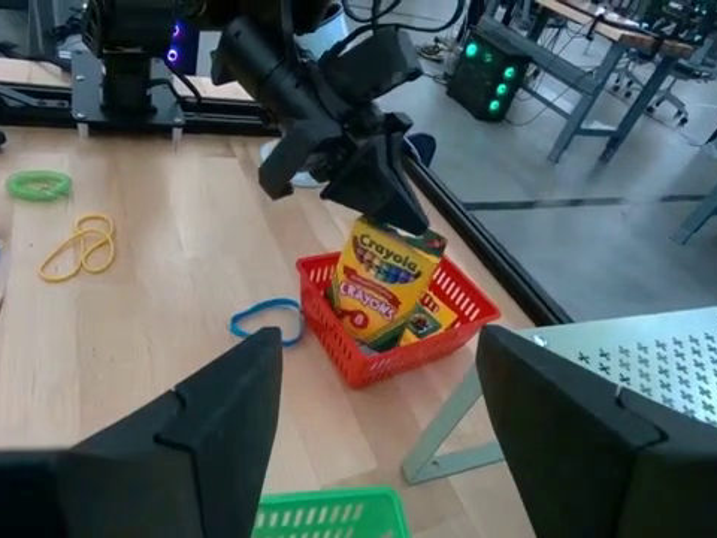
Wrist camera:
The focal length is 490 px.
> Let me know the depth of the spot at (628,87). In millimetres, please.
The camera is 3881mm from the spot at (628,87).
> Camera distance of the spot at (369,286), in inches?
Its depth is about 14.7in.
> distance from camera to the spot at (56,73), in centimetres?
Maybe 64.7cm.
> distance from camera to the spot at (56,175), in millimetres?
486mm, roughly.
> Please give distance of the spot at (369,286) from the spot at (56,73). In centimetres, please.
About 57.8cm, straight-line.
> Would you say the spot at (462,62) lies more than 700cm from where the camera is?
No
